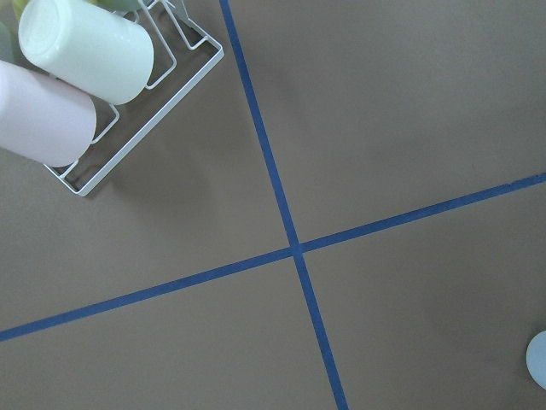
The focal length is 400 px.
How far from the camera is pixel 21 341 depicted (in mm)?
408

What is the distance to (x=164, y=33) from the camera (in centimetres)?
46.8

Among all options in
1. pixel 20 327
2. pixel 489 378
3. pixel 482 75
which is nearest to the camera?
pixel 489 378

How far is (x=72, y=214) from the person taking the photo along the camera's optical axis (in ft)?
1.42

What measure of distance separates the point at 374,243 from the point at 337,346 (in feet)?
0.36

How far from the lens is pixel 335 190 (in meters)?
0.42

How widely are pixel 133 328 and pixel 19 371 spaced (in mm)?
124

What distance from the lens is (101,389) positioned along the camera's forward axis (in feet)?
1.30

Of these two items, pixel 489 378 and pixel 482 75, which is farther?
pixel 482 75

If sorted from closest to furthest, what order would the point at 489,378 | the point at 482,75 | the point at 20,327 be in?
the point at 489,378, the point at 20,327, the point at 482,75

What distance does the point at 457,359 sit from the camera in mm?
386

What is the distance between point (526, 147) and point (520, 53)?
113mm

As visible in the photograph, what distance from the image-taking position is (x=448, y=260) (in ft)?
1.33

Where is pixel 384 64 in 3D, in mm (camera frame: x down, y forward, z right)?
(-162, 452, 126)

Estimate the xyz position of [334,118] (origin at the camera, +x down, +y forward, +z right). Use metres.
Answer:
(-0.099, 0.441, 0.068)

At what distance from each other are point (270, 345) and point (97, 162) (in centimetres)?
27.2

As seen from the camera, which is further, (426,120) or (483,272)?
(426,120)

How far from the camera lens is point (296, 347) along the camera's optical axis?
0.40 metres

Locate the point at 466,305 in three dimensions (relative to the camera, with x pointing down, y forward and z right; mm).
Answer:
(98, 396, 192)

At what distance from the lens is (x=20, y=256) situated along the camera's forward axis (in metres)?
0.42

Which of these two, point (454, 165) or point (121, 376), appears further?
point (454, 165)

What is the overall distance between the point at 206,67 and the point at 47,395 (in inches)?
15.09

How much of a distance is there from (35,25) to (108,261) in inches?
9.04
